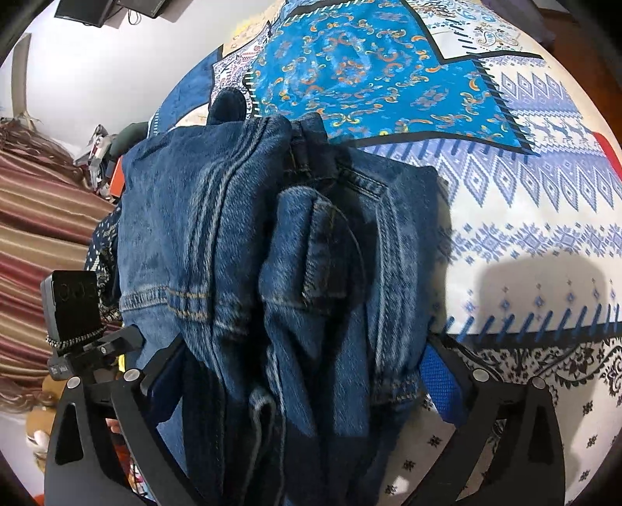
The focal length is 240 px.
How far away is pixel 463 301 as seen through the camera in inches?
3.44

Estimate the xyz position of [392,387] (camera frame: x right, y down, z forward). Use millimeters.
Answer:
(34, 50, 80)

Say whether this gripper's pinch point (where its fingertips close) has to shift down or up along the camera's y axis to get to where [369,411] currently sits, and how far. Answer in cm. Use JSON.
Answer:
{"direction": "down", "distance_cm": 2.4}

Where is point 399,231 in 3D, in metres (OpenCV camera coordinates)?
(0.037, -0.010, 0.087)

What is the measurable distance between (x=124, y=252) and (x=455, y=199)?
231mm

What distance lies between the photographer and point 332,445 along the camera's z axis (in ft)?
0.237

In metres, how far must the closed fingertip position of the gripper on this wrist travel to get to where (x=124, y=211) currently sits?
0.176

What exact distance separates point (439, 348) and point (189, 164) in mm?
134

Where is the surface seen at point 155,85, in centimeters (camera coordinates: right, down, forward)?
(-88.2, -102.5, 94.0)

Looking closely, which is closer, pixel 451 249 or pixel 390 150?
pixel 451 249

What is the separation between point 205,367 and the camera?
0.080 meters

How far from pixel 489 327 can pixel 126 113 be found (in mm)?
1934

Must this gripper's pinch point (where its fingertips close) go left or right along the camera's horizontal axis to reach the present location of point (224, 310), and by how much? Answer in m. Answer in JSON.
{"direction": "left", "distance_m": 0.028}

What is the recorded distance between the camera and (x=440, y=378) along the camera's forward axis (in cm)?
7.0

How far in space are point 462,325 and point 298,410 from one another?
0.077 meters

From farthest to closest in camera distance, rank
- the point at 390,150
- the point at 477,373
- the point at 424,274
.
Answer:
1. the point at 390,150
2. the point at 424,274
3. the point at 477,373

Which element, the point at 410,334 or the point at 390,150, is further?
the point at 390,150

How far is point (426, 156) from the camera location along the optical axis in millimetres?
112

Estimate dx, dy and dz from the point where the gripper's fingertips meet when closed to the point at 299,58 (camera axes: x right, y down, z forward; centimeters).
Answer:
(-0.6, -25.5, 6.8)

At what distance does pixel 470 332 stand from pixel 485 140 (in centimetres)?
11.2

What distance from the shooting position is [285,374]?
75 millimetres

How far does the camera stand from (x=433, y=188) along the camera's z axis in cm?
9.5

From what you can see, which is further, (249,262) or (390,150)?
(390,150)

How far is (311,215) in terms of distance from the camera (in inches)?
3.23

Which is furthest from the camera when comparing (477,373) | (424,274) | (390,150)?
(390,150)

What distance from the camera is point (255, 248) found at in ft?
0.267

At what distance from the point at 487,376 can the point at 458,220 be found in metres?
0.072
